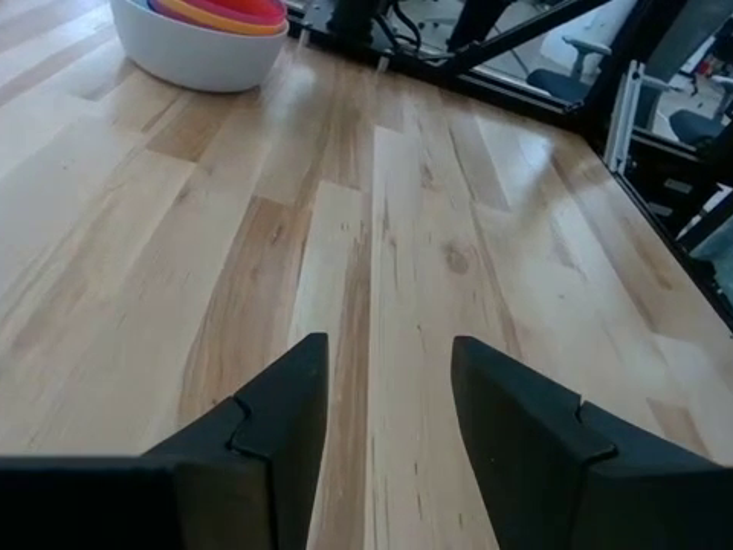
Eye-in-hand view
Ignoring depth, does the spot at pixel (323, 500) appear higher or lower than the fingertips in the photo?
lower
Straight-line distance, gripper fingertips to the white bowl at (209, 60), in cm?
39.4 centimeters
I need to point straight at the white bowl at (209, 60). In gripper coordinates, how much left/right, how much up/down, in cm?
left: 13.1 centimeters and up: 9.0 centimeters
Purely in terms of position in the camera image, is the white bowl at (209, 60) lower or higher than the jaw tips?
higher
